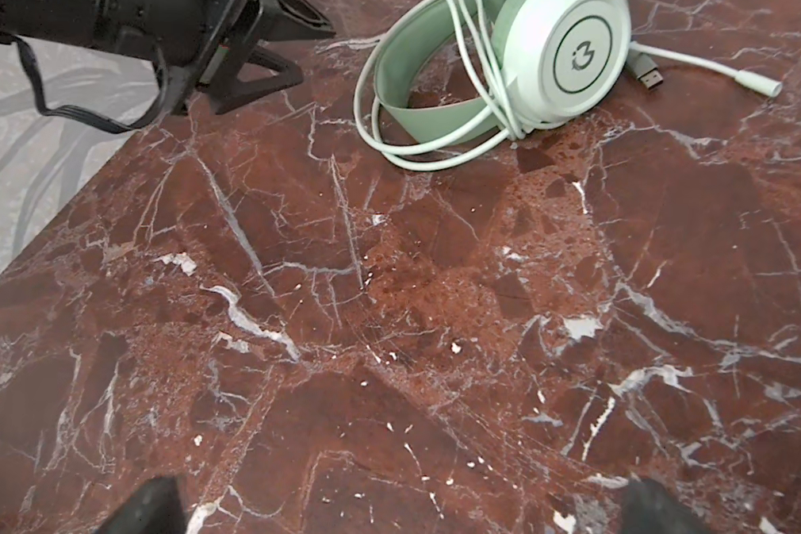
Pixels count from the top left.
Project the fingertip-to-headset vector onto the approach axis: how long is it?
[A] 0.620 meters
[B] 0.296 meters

[B]

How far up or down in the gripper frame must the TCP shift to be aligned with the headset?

up by 0.009 meters

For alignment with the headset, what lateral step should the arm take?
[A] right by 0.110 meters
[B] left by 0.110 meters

[A]

